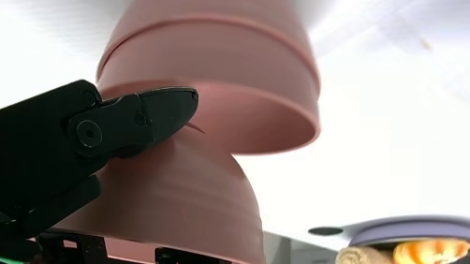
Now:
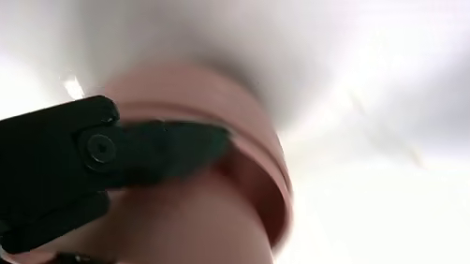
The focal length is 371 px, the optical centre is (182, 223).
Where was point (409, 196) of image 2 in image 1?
[412, 85]
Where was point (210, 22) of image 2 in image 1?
out of view
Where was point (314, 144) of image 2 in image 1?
[325, 40]
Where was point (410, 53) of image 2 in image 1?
out of view
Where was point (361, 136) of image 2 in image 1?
[371, 27]
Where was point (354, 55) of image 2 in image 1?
out of view
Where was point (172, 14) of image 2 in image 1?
out of view
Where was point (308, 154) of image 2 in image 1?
[319, 51]
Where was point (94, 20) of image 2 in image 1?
out of view
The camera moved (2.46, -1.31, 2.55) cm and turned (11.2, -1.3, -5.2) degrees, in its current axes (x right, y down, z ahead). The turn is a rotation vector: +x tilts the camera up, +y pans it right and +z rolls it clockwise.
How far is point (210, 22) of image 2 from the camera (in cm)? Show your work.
Same point in image 1: out of view, so can't triangulate
Depth by eye: about 17.3 cm
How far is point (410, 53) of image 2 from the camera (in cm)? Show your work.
Same point in image 1: out of view, so can't triangulate
Depth by eye: about 16.0 cm
